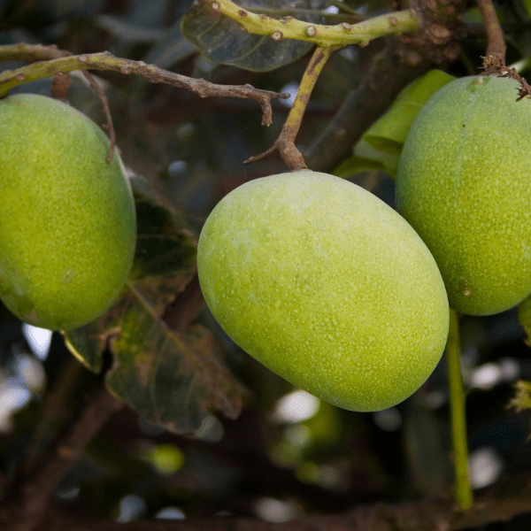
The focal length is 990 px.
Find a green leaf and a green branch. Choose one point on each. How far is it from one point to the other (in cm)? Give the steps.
Green leaf: pixel (147, 338), depth ~ 46.9 cm
Green branch: pixel (458, 414), depth ~ 43.4 cm
Difference in the image plane ~ 14.4 cm
Depth difference = 46.9 - 43.4 = 3.5 cm
Distance = sqrt(difference in the image plane**2 + depth difference**2) = sqrt(14.4**2 + 3.5**2) = 14.8 cm
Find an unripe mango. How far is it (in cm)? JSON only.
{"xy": [325, 288], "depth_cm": 31.9}
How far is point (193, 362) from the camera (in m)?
0.476
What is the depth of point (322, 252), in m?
0.320
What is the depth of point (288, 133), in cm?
35.5
